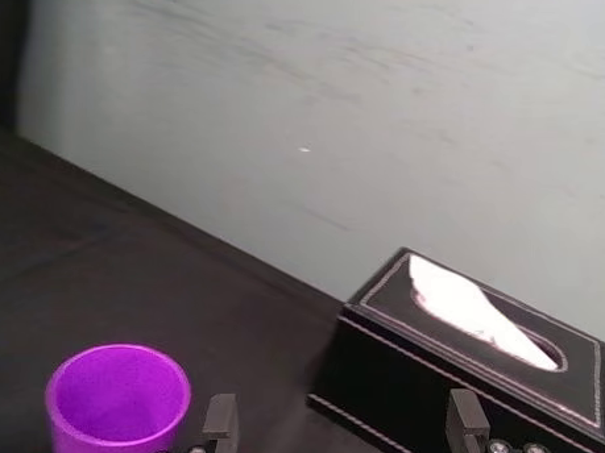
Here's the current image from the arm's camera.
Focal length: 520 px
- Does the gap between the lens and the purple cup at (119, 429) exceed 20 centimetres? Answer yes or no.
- yes
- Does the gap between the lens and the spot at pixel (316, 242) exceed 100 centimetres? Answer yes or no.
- no
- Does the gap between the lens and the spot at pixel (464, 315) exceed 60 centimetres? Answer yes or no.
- no
